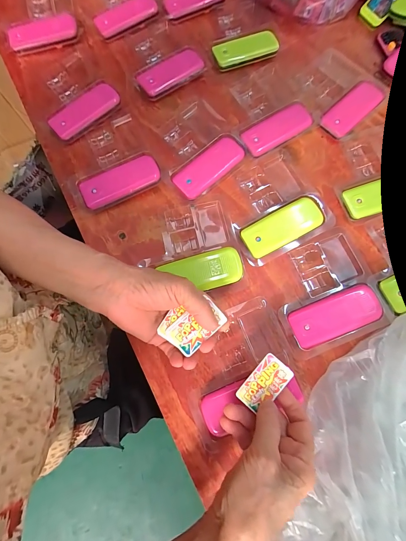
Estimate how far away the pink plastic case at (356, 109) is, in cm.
38.5
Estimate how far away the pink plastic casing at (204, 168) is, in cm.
35.2
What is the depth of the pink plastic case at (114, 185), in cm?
34.5
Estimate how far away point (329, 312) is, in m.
0.295
